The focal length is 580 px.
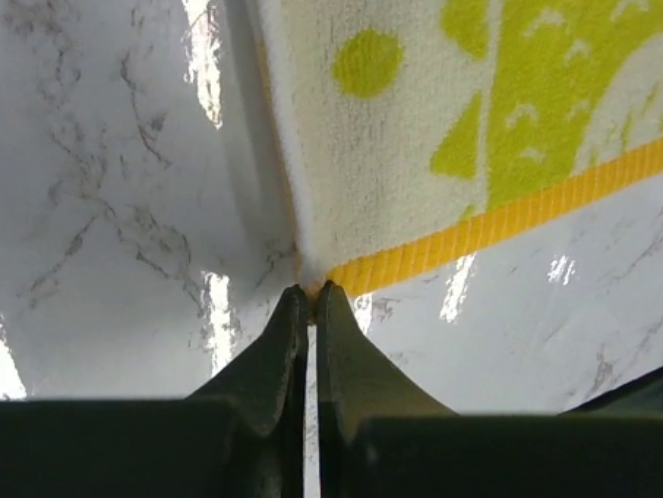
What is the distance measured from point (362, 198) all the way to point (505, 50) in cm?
4.9

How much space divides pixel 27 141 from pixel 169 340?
0.210 feet

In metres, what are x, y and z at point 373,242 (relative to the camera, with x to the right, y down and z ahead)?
(0.011, -0.002, 0.153)

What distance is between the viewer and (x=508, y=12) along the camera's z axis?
0.430ft

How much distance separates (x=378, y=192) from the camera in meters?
0.143

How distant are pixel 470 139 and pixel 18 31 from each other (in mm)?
104

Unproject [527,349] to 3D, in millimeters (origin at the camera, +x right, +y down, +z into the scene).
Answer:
(83, 42, 246)

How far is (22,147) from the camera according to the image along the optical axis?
10.1 centimetres

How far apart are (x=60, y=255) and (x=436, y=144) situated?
0.090m

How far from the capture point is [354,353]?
10.0 centimetres

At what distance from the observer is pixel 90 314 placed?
0.131 meters

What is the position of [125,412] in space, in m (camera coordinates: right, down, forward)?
(-0.013, 0.010, 0.035)

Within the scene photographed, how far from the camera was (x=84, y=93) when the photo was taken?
10.1 cm

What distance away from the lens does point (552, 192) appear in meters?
0.178

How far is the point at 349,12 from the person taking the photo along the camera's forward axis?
0.376 ft

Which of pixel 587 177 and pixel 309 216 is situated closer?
pixel 309 216

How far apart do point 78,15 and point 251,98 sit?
0.118 ft

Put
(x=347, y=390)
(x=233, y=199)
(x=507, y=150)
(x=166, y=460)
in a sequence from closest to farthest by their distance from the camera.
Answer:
1. (x=166, y=460)
2. (x=347, y=390)
3. (x=233, y=199)
4. (x=507, y=150)

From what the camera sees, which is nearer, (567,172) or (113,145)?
(113,145)

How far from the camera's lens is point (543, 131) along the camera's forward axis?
6.22 inches

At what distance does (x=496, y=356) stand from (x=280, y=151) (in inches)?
5.92

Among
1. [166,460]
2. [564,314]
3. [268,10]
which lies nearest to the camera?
[166,460]

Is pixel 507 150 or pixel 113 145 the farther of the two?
pixel 507 150
